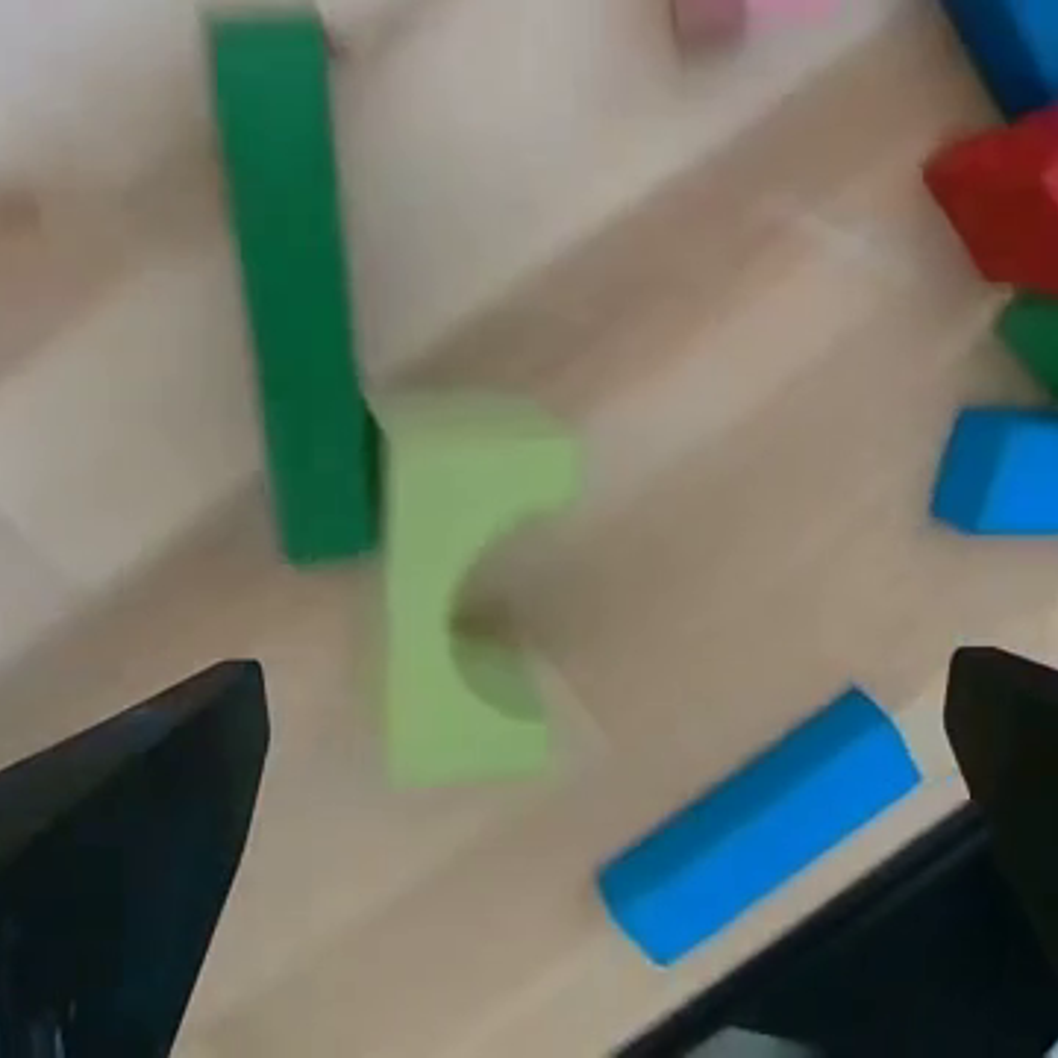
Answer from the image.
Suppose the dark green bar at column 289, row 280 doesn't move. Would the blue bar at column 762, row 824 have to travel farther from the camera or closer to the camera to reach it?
closer
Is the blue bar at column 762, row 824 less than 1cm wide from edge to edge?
no
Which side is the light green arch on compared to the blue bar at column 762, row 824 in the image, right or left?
left
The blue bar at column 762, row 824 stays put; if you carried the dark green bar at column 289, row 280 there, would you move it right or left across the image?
right
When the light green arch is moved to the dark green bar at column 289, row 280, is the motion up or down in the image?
up
